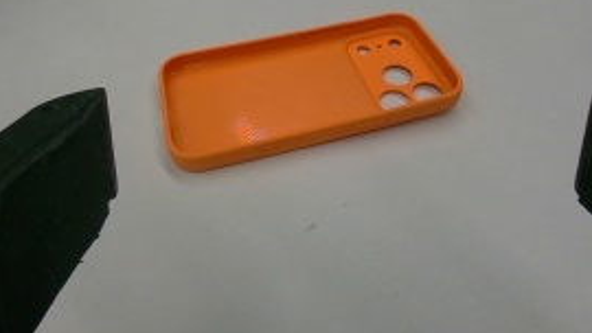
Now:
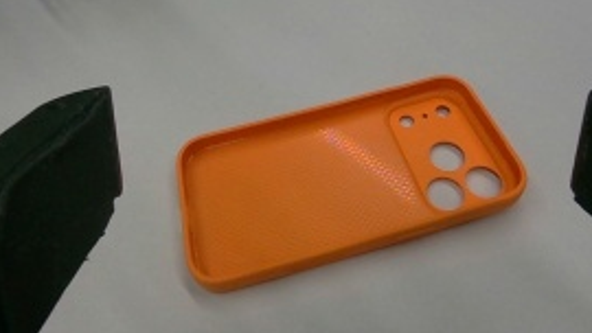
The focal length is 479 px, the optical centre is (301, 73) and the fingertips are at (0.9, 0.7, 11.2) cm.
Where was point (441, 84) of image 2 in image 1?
[394, 21]
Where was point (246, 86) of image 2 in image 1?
[222, 23]
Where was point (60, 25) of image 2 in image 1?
out of view
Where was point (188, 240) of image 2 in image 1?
[168, 132]
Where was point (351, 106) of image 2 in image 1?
[314, 36]
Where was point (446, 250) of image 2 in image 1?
[393, 141]
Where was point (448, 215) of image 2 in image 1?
[394, 111]
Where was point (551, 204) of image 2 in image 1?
[486, 110]
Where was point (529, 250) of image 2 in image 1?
[464, 141]
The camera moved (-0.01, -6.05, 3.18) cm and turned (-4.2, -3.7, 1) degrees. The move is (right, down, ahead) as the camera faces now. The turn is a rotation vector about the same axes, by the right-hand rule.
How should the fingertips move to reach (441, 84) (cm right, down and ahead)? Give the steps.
In image 1: (394, 21)
Lens distortion: small
With the camera's turn undone = (394, 21) rotated by (4.2, 3.7, -1) degrees = (427, -18)
Parallax in y = -18 - 84 = -102 px
Pixels from centre = -18 - 73 = -91 px
Depth = (focal length × move down - pixels from centre × move ahead) / parallax = (479 × (-6.05) - (-91) × 3.18) / (-102) = (-2897.95 - (-289.38)) / (-102) = -2608.57 / (-102) = 25.6 cm
Right of the camera = (x - centre x) × depth / focal length = (441 - 301) × 25.6 / 479 = 7.5 cm
Down from the camera = (y - centre y) × depth / focal length = (84 - 73) × 25.6 / 479 = 0.6 cm
Offset = (right, down, depth) - fingertips = (7.5, 0.6, 25.6) - (0.9, 0.7, 11.2) = (6.6, -0.1, 14.4) cm
Is that point where the fingertips would close? no
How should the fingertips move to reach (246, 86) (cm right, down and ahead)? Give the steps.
In image 1: (222, 23)
Lens distortion: small
With the camera's turn undone = (222, 23) rotated by (4.2, 3.7, -1) degrees = (252, -11)
Parallax in y = -11 - 86 = -97 px
Pixels from centre = -11 - 73 = -84 px
Depth = (focal length × move down - pixels from centre × move ahead) / parallax = (479 × (-6.05) - (-84) × 3.18) / (-97) = (-2897.95 - (-267.12)) / (-97) = -2630.83 / (-97) = 27.1 cm
Right of the camera = (x - centre x) × depth / focal length = (246 - 301) × 27.1 / 479 = -3.1 cm
Down from the camera = (y - centre y) × depth / focal length = (86 - 73) × 27.1 / 479 = 0.7 cm
Offset = (right, down, depth) - fingertips = (-3.1, 0.7, 27.1) - (0.9, 0.7, 11.2) = (-4.0, 0.0, 15.9) cm
Is that point where the fingertips would close? no
